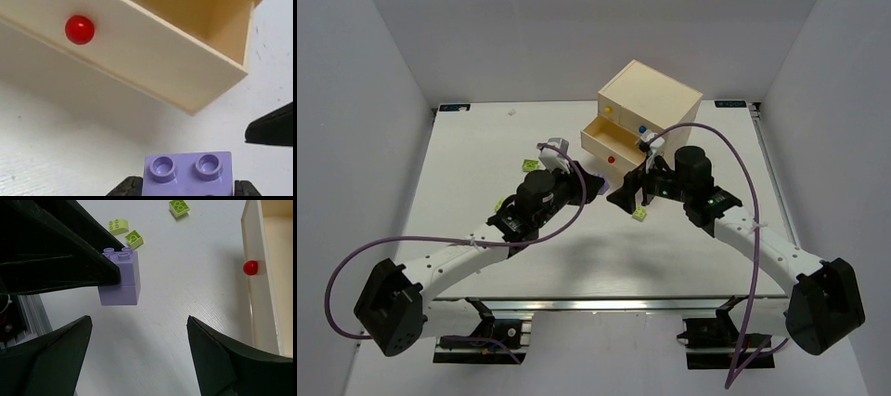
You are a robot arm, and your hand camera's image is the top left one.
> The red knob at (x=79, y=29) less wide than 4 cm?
Yes
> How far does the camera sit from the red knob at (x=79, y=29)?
About 0.265 m
